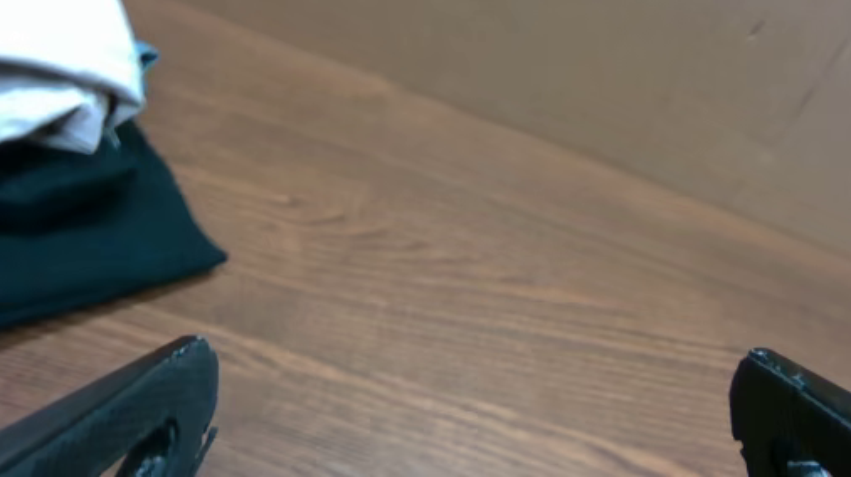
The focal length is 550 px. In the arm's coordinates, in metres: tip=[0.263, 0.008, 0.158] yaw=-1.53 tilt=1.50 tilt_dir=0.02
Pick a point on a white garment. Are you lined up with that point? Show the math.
White garment: pixel (37, 54)
Where the gripper would land if lowered straight down: below the picture
Offset right in the picture ≈ -0.166 m
Offset up in the picture ≈ 0.144 m
Picture right, in the arm's axes = (cos(yaw), sin(yaw)) = (cos(-1.53), sin(-1.53)) = (0.041, -0.999)
Picture up, in the arm's axes = (-sin(yaw), cos(yaw)) = (0.999, 0.041)
Move = offset right × picture right + offset up × picture up = -0.166 × (0.041, -0.999) + 0.144 × (0.999, 0.041) = (0.137, 0.172) m
New position = tip + move = (0.263, 0.008) + (0.137, 0.172) = (0.400, 0.180) m
Distance to move = √(0.137² + 0.172²) = 0.220 m
Lined up (within 0.02 m)? 0.220 ≥ 0.02, so no
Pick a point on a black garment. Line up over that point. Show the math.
Black garment: pixel (68, 230)
Where the gripper would land if lowered straight down: below the picture
Offset right in the picture ≈ -0.148 m
Offset up in the picture ≈ 0.134 m
Picture right, in the arm's axes = (cos(yaw), sin(yaw)) = (cos(-1.53), sin(-1.53)) = (0.041, -0.999)
Picture up, in the arm's axes = (-sin(yaw), cos(yaw)) = (0.999, 0.041)
Move = offset right × picture right + offset up × picture up = -0.148 × (0.041, -0.999) + 0.134 × (0.999, 0.041) = (0.128, 0.153) m
New position = tip + move = (0.263, 0.008) + (0.128, 0.153) = (0.391, 0.161) m
Distance to move = √(0.128² + 0.153²) = 0.199 m
Lined up already (within 0.02 m)? 0.199 ≥ 0.02, so no
